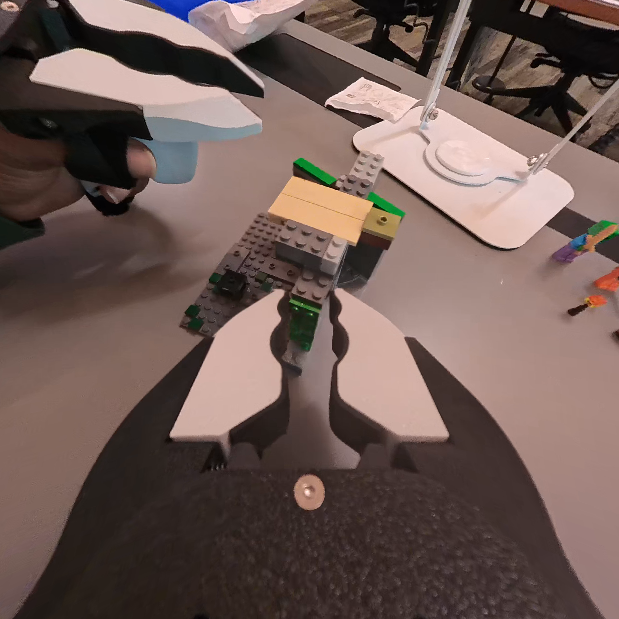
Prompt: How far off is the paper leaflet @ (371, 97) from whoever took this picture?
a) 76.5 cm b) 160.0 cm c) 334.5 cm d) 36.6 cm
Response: d

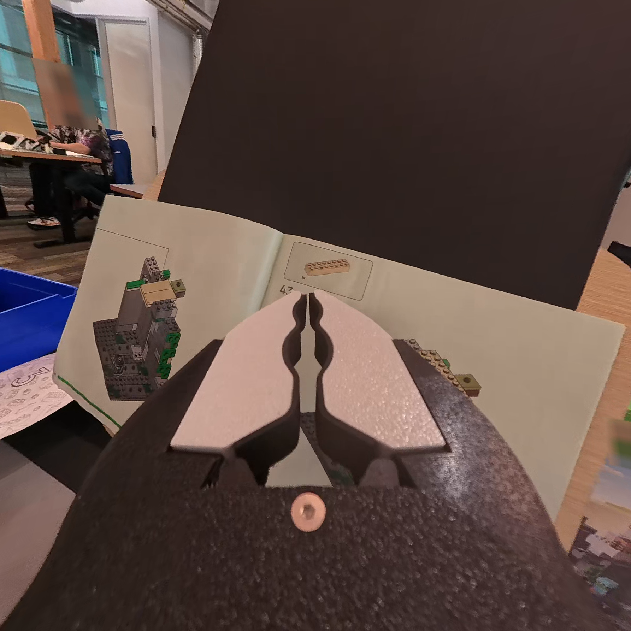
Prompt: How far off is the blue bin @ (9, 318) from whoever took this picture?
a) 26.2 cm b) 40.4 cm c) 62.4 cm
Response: b

